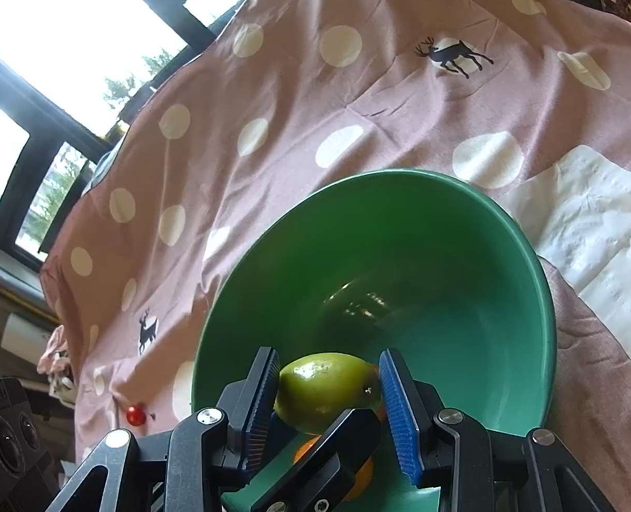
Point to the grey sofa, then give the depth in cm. This image doesn't seem to have a grey sofa in it.
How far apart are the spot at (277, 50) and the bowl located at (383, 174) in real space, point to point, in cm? 42.1 cm
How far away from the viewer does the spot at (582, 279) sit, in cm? 14.4 cm
